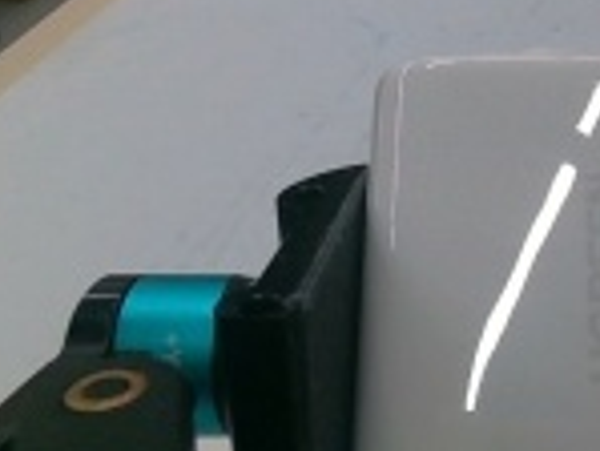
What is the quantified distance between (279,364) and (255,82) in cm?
35.1

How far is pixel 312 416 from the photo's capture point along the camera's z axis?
0.078m

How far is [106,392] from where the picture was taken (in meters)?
0.076

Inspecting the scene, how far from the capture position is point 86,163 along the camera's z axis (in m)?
0.414

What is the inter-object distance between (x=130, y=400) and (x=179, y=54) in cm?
40.8

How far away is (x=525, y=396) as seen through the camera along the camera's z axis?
8.4 centimetres

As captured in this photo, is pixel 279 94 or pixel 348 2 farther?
pixel 348 2

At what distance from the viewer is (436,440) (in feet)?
0.281

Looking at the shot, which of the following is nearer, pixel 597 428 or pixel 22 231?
pixel 597 428

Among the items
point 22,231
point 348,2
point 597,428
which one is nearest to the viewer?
point 597,428

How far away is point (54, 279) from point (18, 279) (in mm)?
17

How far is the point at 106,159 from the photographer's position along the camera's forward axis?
410mm

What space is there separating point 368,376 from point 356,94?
0.984ft

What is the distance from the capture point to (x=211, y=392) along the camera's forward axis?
83 mm

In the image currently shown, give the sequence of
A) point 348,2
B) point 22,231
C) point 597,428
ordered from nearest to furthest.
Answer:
1. point 597,428
2. point 22,231
3. point 348,2

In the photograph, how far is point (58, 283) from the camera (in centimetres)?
35.2

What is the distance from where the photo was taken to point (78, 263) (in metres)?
0.358

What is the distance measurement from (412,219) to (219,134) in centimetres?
30.6

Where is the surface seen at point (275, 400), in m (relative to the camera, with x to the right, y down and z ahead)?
(-0.002, 0.015, 0.077)

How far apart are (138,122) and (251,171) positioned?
0.085 m

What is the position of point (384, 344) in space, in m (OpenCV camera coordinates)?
(0.009, 0.012, 0.090)

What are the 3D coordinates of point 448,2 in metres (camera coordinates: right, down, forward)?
(0.071, -0.107, 0.415)
